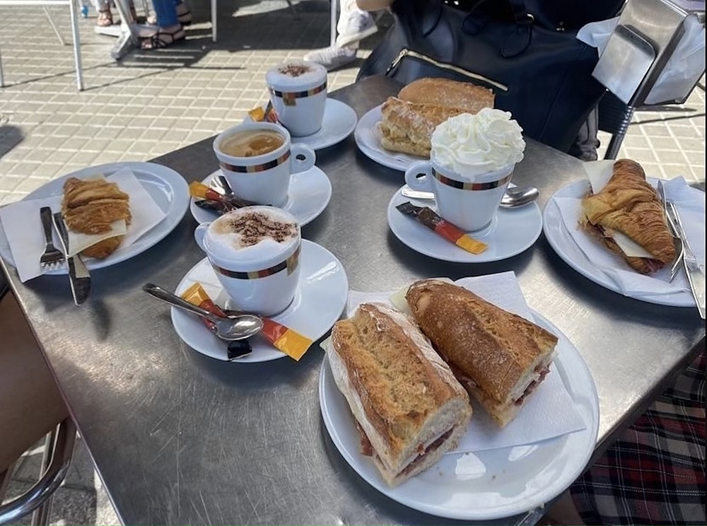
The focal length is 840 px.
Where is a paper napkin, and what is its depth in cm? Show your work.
Position in the image: (537, 408)
Opposite edges: (457, 281), (548, 437)
Size in the image = √((548 - 457)² + (437 - 281)²) = 181 px
Actual size ≈ 13.4 cm
Depth = focal length × actual size / size in the image = 840 × 13.4 / 181 = 62.2 cm
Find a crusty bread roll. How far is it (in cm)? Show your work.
Position in the image: (397, 391)
Opposite edges: (359, 306), (431, 464)
Size in the image = √((431 - 359)² + (464 - 306)²) = 174 px
Actual size ≈ 12.3 cm
Depth = focal length × actual size / size in the image = 840 × 12.3 / 174 = 59.4 cm
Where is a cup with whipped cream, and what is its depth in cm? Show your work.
Position in the image: (470, 166)
Opposite edges: (442, 215), (501, 111)
Size in the image = √((501 - 442)² + (215 - 111)²) = 120 px
Actual size ≈ 11.1 cm
Depth = focal length × actual size / size in the image = 840 × 11.1 / 120 = 77.7 cm
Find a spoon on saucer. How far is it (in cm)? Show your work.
Position in the image: (505, 201)
Opposite edges: (401, 191), (539, 194)
Size in the image = √((539 - 401)² + (194 - 191)²) = 138 px
Actual size ≈ 13.9 cm
Depth = focal length × actual size / size in the image = 840 × 13.9 / 138 = 84.6 cm
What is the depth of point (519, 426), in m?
0.615
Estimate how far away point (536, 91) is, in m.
1.055
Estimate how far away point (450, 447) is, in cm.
60.4
